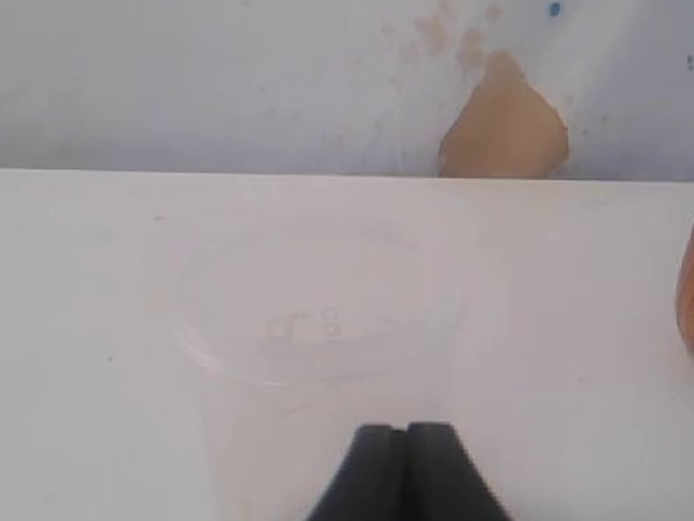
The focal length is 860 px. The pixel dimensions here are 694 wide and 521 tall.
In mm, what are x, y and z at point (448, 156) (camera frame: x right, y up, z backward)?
(93, 95, -782)

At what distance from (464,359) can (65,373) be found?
225 millimetres

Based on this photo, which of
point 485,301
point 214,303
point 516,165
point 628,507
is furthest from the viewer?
point 516,165

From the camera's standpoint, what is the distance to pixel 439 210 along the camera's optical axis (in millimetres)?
692

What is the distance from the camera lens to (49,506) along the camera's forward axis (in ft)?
1.315

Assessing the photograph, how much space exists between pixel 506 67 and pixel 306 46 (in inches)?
6.89

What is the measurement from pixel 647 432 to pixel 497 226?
0.261 metres

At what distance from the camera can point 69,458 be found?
0.430 meters

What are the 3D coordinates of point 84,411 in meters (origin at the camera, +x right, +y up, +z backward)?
(-0.137, -0.079, -0.463)

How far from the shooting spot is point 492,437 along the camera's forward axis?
0.429 m

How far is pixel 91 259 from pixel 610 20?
45.8 centimetres

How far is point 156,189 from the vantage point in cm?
74.9

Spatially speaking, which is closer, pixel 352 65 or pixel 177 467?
pixel 177 467

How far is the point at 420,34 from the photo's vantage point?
2.421 ft

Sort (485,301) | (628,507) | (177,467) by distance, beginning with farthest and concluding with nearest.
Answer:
(485,301) > (177,467) > (628,507)

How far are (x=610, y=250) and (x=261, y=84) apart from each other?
1.136ft

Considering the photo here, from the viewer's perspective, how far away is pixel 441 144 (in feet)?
2.552

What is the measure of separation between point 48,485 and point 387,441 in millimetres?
345

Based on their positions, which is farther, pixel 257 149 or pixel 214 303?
pixel 257 149

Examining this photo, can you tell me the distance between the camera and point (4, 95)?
804 mm

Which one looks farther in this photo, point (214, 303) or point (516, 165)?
point (516, 165)

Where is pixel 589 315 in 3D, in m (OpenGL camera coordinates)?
(0.151, -0.034, -0.530)

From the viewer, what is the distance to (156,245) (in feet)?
2.119
